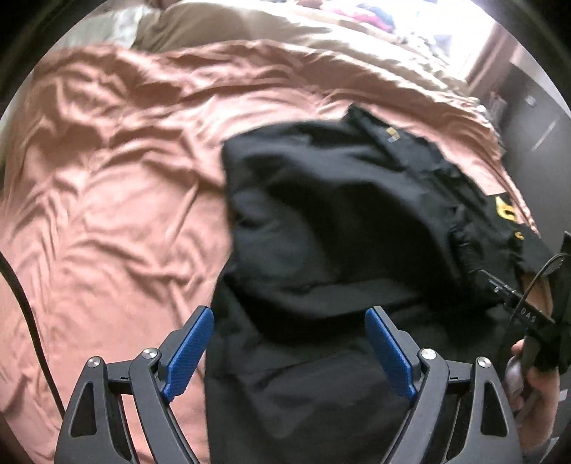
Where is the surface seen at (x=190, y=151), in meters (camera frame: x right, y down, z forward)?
(-0.135, -0.134, 0.265)

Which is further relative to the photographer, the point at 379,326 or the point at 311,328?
the point at 311,328

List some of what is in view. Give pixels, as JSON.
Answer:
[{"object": "black cable", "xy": [28, 321]}, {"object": "beige blanket", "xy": [321, 43]}]

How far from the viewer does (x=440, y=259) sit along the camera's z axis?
0.21 m

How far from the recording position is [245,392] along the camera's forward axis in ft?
0.46

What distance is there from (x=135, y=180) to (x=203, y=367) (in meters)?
0.25

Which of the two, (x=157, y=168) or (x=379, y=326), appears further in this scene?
(x=157, y=168)

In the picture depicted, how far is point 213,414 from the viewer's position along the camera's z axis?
0.431 ft

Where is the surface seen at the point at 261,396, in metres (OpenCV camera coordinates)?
(-0.019, 0.115, 0.139)

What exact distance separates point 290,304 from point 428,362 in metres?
0.13

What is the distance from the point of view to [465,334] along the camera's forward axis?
0.19 meters

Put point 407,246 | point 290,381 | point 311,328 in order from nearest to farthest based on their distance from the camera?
point 290,381 < point 311,328 < point 407,246

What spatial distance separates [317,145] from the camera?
0.29 metres

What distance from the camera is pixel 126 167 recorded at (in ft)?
0.80

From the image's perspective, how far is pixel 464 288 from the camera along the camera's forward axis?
0.19 meters

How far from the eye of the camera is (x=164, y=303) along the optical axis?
0.18 metres

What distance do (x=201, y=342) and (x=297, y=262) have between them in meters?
0.12

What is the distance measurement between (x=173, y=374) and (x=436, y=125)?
29.62 inches
